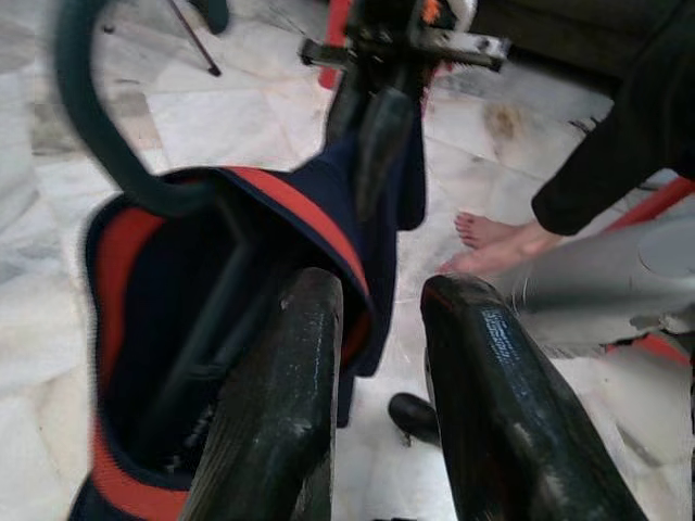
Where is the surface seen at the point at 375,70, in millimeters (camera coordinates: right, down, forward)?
(12, -105, 246)

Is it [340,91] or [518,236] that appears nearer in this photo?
[340,91]

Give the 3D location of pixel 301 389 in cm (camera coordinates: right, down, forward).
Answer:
(-0.7, 1.8, 5.9)

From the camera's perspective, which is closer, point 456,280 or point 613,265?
point 456,280

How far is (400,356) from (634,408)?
0.51 m

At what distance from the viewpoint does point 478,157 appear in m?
1.14

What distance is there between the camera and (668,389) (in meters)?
0.93

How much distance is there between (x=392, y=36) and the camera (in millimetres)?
230

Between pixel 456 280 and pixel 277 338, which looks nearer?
pixel 277 338

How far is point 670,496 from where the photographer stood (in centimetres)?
83.8

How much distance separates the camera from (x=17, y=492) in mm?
704

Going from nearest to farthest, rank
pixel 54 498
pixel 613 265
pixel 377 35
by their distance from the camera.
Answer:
pixel 377 35 → pixel 613 265 → pixel 54 498

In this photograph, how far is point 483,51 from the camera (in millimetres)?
209

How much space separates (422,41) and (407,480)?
0.73 m

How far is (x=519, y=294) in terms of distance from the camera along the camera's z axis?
38.6 cm

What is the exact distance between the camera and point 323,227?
5.58 inches

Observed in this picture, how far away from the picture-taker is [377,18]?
23.4 cm

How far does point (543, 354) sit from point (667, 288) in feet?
0.94

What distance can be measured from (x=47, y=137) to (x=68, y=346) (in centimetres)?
56.1

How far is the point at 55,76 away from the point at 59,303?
93.3 centimetres

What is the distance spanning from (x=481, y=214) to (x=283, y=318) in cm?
104.1

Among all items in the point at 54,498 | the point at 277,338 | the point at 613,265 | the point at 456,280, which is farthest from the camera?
the point at 54,498

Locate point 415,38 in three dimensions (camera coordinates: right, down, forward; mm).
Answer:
(32, -112, 224)
